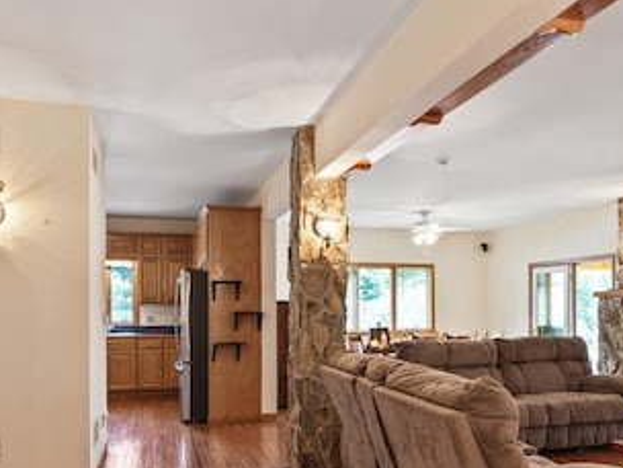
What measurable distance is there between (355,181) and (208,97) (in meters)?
2.95

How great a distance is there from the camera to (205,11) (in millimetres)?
3185

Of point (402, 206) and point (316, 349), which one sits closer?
point (316, 349)

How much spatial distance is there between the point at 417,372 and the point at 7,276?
2.94 meters

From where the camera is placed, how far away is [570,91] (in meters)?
4.16

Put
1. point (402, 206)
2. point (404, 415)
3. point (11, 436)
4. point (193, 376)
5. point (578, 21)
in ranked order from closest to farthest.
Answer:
point (578, 21) → point (404, 415) → point (11, 436) → point (193, 376) → point (402, 206)

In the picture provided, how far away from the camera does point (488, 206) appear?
28.2ft

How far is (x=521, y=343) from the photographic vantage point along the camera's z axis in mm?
6246

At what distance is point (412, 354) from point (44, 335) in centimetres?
324

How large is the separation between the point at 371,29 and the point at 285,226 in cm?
590

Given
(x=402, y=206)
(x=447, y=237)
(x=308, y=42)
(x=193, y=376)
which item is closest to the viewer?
(x=308, y=42)

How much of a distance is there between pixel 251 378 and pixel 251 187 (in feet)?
7.54

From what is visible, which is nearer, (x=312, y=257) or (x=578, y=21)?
(x=578, y=21)

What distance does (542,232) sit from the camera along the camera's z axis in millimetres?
9937

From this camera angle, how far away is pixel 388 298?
11.1m

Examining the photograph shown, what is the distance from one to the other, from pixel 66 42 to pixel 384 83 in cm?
176

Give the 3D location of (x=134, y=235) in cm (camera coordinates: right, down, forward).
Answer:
(-270, 4, 956)

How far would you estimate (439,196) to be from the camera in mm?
7842

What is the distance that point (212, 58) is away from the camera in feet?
12.2

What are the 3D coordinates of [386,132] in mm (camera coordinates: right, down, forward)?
(453, -598, 3794)

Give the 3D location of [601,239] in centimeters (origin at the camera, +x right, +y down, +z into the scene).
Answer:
(406, 9, 861)

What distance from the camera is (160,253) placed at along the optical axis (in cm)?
969

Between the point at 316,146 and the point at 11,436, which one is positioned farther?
the point at 316,146
